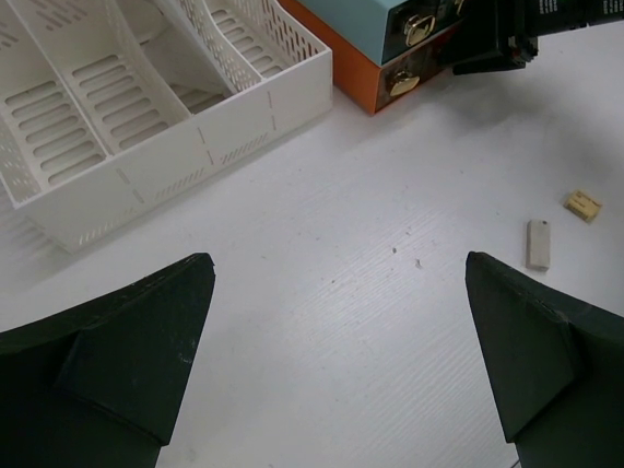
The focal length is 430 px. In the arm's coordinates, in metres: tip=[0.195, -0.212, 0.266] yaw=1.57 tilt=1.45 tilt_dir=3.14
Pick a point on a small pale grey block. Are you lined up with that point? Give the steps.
Small pale grey block: at (538, 260)
Going straight down, the gripper lands at: (335, 392)
Gap right in the image ≈ 0.204 m
Gap up in the image ≈ 0.123 m
Image right, in the arm's axes = (cos(yaw), sin(yaw)) = (cos(1.57), sin(1.57)) = (0.001, 1.000)
Image up, in the arm's axes = (-sin(yaw), cos(yaw)) = (-1.000, 0.001)
Move = gap right * image right + gap up * image up = 0.204 * (0.001, 1.000) + 0.123 * (-1.000, 0.001) = (-0.123, 0.204) m
Target = tip + move = (0.195, -0.212) + (-0.123, 0.204) = (0.072, -0.008) m
Length of the move = sqrt((-0.123)^2 + 0.204^2) = 0.238 m
Lined up (within 0.02 m)? 0.238 >= 0.02, so no
